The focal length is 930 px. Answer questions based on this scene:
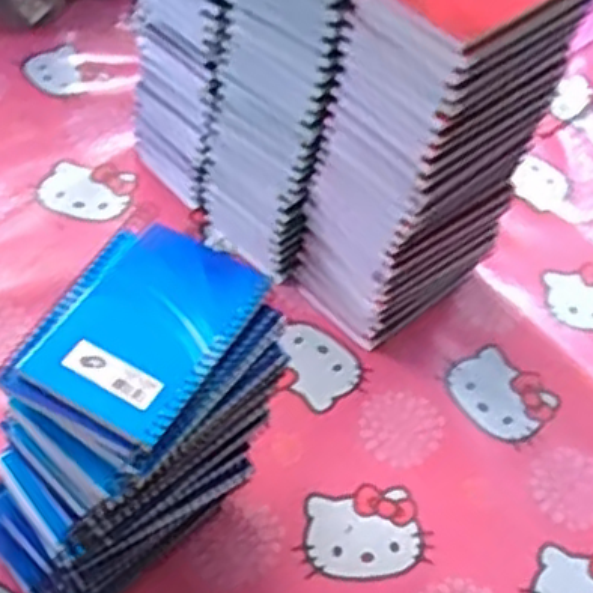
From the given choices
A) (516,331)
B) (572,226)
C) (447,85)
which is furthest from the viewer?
(572,226)

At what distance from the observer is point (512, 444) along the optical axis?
0.71 meters

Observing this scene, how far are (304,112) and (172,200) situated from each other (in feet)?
0.77

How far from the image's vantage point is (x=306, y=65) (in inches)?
24.86

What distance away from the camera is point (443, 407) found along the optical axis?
2.374ft

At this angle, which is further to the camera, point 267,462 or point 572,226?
point 572,226

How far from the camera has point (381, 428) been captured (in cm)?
70.1

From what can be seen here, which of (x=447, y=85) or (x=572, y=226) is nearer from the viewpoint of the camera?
(x=447, y=85)

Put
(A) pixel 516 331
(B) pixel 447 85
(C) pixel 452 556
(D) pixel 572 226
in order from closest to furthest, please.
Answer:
(B) pixel 447 85
(C) pixel 452 556
(A) pixel 516 331
(D) pixel 572 226

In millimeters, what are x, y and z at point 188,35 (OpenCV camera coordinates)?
(-82, -196, 716)

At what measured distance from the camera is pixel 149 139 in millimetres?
833

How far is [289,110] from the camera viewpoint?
26.34 inches

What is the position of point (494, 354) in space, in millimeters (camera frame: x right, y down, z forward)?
(156, 47, 765)

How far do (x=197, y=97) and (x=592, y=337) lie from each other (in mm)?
376

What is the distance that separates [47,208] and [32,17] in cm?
24.7

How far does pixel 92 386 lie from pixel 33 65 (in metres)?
0.53

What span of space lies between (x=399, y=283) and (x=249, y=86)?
0.18 metres

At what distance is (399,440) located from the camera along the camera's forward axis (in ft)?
2.29

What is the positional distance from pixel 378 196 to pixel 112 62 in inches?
15.46

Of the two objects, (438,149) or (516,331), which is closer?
(438,149)

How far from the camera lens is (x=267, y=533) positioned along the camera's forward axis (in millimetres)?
626

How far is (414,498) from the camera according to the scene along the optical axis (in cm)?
66.5

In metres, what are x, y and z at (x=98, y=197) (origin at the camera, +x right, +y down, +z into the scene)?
(-0.173, -0.086, 0.809)
